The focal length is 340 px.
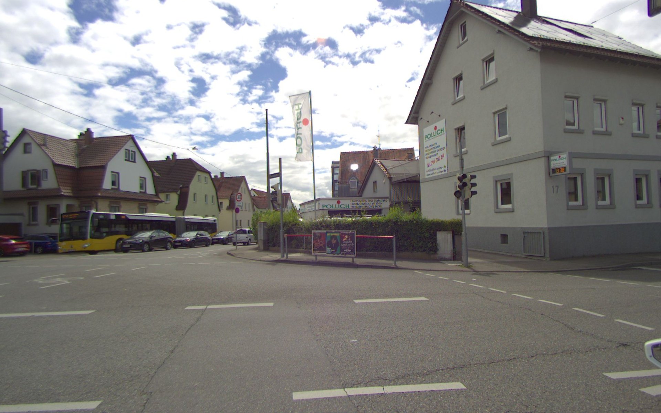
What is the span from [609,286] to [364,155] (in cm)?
4904

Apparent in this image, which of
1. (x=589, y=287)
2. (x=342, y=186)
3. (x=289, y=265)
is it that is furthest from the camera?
(x=342, y=186)

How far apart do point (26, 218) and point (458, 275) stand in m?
36.5

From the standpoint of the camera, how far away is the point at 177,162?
48.0 metres

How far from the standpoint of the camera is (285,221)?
1732 cm

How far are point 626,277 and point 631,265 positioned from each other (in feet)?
11.8

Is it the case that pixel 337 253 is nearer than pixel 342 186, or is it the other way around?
pixel 337 253

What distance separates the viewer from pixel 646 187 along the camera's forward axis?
15.6 metres

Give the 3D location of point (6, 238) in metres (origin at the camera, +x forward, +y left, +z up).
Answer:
(24.32, 23.42, -2.02)

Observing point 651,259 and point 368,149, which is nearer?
point 651,259

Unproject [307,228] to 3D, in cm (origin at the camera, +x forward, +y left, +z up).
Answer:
(1596, 122, -85)

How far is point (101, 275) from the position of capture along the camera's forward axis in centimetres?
997

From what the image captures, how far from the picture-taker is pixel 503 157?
50.9 feet

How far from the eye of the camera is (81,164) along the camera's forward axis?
31157 mm

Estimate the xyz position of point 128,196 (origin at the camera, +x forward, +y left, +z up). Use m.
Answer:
(33.65, 20.30, 1.25)

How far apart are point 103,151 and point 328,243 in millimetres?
29694

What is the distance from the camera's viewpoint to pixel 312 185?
1001 inches

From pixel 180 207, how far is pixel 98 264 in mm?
32240

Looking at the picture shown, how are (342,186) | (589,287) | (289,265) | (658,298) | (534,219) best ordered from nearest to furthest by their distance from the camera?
(658,298), (589,287), (289,265), (534,219), (342,186)

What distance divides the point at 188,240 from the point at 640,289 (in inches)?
1115

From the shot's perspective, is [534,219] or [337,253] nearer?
[337,253]

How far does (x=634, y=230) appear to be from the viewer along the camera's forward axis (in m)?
15.2

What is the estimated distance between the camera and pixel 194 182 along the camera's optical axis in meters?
46.6
